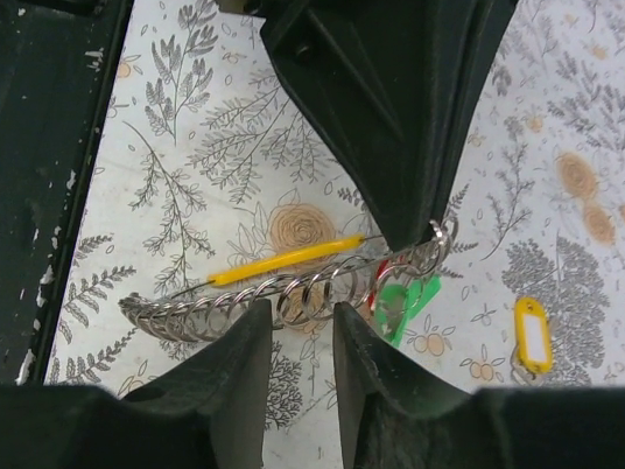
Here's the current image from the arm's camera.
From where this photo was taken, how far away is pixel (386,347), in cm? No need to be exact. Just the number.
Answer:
10
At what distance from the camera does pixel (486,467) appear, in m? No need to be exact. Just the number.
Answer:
0.03
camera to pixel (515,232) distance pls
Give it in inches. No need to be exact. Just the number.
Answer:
12
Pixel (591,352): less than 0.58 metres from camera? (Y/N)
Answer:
Y
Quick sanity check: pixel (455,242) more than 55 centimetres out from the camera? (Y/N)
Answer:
N
